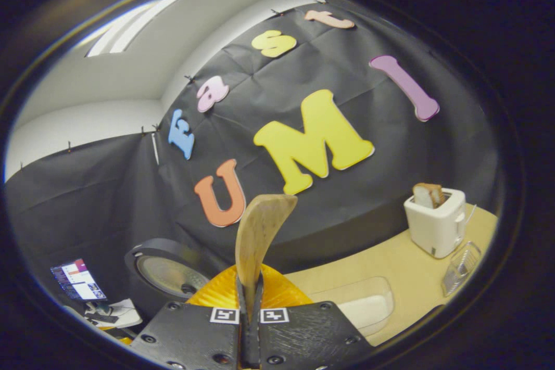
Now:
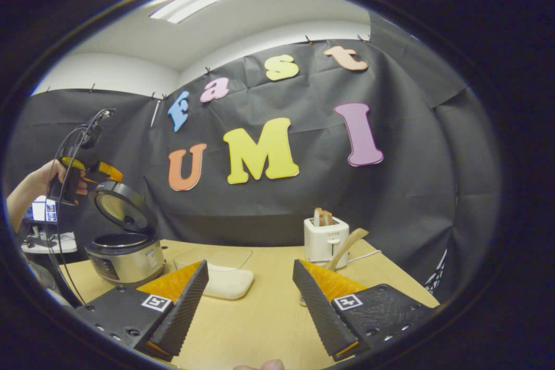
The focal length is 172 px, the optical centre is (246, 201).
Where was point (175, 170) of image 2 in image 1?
[210, 204]
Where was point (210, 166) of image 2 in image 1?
[253, 182]
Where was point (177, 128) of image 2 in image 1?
[189, 154]
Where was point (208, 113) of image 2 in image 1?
[217, 122]
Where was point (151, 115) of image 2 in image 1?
[152, 152]
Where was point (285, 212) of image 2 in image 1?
[379, 204]
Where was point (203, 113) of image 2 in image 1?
[211, 124]
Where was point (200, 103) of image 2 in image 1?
[201, 115]
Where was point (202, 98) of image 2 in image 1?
[200, 108]
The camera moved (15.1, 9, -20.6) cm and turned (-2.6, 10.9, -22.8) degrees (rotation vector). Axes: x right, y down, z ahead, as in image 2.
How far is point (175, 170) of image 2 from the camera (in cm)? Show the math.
Match in image 1: (210, 204)
Lens distortion: too large to triangulate
Depth ≈ 104.3 cm
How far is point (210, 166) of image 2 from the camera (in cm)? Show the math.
Match in image 1: (253, 182)
Lens distortion: too large to triangulate
Depth ≈ 91.9 cm
